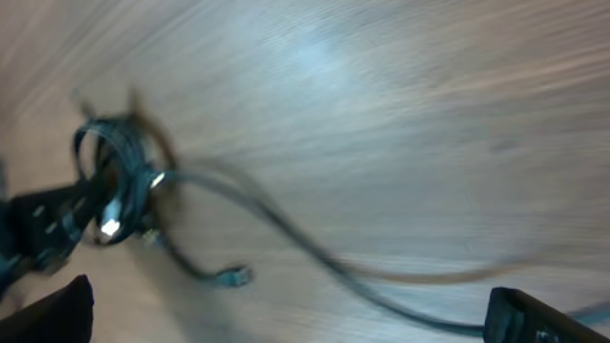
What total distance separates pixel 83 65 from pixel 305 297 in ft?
1.075

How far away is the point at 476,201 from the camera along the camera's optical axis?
21.3 cm

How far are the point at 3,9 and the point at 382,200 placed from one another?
560mm

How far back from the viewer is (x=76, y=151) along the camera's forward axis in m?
0.465

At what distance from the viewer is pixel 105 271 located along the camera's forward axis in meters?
0.517

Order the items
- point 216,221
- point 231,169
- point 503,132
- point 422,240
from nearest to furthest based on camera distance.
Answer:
point 503,132, point 422,240, point 231,169, point 216,221

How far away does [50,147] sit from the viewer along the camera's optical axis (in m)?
0.528

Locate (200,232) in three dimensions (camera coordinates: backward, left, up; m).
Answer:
(-0.368, 0.092, -0.054)

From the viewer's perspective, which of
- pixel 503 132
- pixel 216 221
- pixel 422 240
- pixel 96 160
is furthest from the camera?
pixel 96 160

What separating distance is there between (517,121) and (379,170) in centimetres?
7.7

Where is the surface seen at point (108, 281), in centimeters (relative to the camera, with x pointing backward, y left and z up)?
(-51.9, 24.4, -13.7)

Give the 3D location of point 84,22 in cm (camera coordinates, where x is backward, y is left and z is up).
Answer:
(-40.0, 21.8, 14.7)

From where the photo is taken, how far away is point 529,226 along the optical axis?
0.659ft

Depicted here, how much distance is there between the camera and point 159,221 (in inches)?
15.98

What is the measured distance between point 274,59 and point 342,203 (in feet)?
0.334

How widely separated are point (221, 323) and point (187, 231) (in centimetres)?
8.9

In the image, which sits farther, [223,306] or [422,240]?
[223,306]

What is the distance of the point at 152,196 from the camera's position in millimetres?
399

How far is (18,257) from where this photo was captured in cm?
35.2

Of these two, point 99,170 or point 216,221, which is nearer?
point 216,221

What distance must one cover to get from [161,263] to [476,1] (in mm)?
367

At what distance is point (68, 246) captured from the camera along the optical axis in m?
0.385

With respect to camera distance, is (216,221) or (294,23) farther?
(216,221)
